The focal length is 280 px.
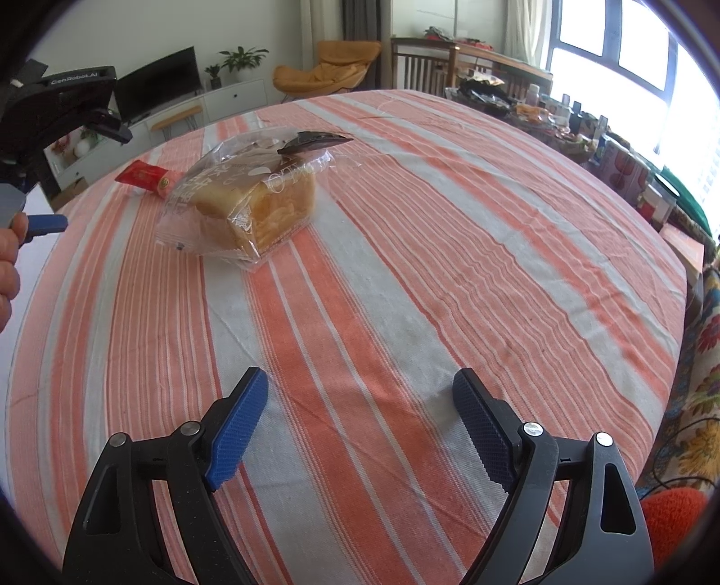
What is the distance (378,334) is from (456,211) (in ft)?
0.414

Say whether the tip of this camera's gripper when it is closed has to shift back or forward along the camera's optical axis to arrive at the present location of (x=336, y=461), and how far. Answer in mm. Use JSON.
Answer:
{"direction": "back", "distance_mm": 30}

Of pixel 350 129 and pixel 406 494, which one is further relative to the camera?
pixel 350 129

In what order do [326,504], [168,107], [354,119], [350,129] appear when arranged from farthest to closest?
[168,107], [354,119], [350,129], [326,504]

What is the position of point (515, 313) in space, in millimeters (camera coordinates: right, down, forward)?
(92, 9, 141)

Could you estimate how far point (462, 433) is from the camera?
4.08 inches

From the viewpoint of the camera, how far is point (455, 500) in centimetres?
8.6

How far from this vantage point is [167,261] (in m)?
0.176

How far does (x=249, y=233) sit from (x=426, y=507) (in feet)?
0.516

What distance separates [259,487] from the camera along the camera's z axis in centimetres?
9.1

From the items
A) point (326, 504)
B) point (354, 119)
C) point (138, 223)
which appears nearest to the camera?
point (326, 504)

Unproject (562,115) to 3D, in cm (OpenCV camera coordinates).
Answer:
(60.3, -53.2, 51.0)

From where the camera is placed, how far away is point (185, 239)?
149mm

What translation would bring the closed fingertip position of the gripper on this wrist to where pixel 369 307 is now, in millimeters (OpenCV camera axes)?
(6, -32, 17)

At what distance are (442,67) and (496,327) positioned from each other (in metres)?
2.057

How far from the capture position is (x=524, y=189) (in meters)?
0.230

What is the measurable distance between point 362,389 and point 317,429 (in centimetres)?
2.6

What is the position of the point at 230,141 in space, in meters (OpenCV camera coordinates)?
(-0.109, -0.135, 0.196)

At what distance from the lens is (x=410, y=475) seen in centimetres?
9.4

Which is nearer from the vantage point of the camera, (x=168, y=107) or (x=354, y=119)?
(x=354, y=119)

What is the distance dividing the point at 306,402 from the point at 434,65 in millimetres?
2181

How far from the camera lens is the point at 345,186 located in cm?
22.4

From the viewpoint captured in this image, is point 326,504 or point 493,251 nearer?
point 326,504

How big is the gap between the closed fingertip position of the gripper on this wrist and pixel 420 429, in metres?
0.040

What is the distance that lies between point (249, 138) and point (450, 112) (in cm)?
39.1

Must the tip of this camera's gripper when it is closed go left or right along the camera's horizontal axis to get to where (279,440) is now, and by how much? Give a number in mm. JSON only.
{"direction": "left", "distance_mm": 34}

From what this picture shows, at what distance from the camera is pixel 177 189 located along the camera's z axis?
153 millimetres
